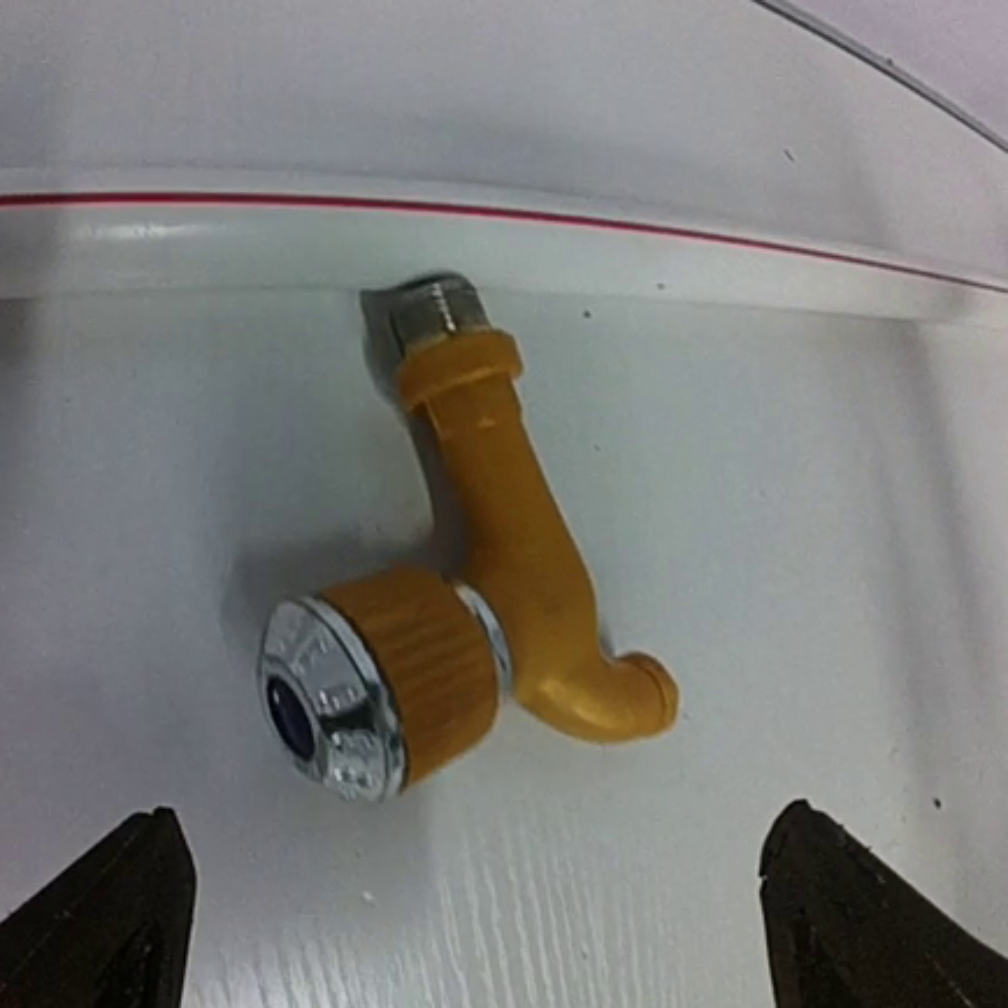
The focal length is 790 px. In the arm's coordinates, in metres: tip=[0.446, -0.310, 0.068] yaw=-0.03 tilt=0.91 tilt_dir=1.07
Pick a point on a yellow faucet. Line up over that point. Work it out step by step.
Yellow faucet: pixel (421, 651)
Where the gripper would land: (327, 807)
Error right in the picture ≈ 0.007 m
Error up in the picture ≈ 0.031 m
Picture right, in the arm's axes = (cos(yaw), sin(yaw)) = (cos(-0.03), sin(-0.03)) = (1.000, -0.030)
Picture up, in the arm's axes = (-sin(yaw), cos(yaw)) = (0.030, 1.000)
Move = error right × picture right + error up × picture up = 0.007 × (1.000, -0.030) + 0.031 × (0.030, 1.000) = (0.008, 0.031) m
New position = tip + move = (0.446, -0.310) + (0.008, 0.031) = (0.454, -0.279) m
Distance to move = √(0.008² + 0.031²) = 0.032 m
Lined up to begin with (within 0.02 m)? 0.032 ≥ 0.02, so no
